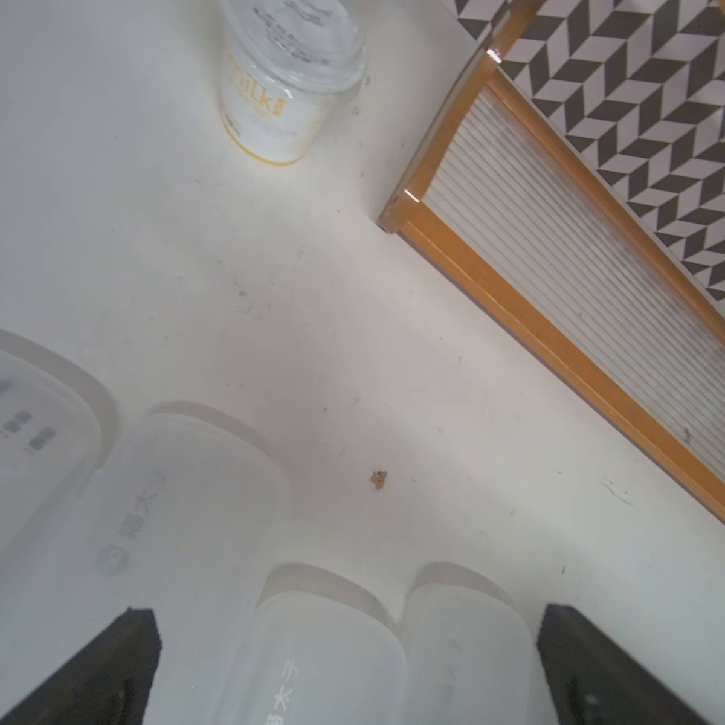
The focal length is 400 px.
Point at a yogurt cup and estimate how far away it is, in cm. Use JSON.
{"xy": [278, 107], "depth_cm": 19.6}
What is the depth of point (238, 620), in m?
0.173
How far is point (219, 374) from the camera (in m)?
0.199
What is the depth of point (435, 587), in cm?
22.2
